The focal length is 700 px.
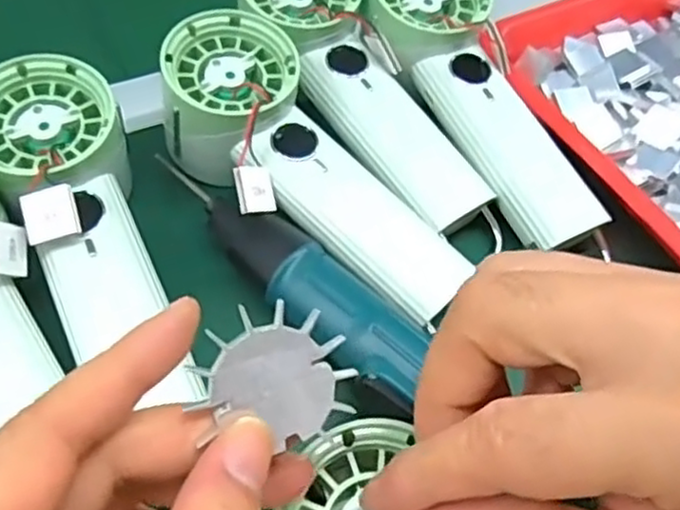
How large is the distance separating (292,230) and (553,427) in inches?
6.81

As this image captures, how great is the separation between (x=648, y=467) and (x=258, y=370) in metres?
0.091

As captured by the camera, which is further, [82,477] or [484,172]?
[484,172]

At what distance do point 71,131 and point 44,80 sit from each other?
0.028m

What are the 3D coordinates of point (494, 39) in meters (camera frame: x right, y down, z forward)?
(0.078, -0.109, 0.353)

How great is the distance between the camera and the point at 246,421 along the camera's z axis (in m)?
0.177

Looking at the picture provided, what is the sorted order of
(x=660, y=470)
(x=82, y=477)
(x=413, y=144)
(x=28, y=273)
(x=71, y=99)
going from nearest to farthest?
(x=660, y=470)
(x=82, y=477)
(x=28, y=273)
(x=71, y=99)
(x=413, y=144)

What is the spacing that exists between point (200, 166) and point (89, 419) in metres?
0.195

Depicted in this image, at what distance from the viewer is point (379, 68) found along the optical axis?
35.2 centimetres

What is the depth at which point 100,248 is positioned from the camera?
0.928 feet

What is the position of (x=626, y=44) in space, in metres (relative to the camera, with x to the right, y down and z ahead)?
(0.166, -0.122, 0.407)

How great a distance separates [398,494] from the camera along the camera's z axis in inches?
7.40

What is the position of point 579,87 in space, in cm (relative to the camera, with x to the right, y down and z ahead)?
(12.9, -9.0, 37.6)

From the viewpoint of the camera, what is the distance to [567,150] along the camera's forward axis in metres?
0.345

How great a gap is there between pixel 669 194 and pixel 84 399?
0.292 metres

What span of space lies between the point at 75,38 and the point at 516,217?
3.982 ft

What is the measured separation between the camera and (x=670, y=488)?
148mm

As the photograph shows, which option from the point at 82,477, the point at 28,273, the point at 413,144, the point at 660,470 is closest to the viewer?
the point at 660,470

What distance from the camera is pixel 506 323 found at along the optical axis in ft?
0.586

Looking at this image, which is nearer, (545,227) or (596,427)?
(596,427)

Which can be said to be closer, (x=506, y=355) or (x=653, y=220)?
(x=506, y=355)

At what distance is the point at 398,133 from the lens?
33.9cm

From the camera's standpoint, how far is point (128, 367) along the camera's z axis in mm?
170
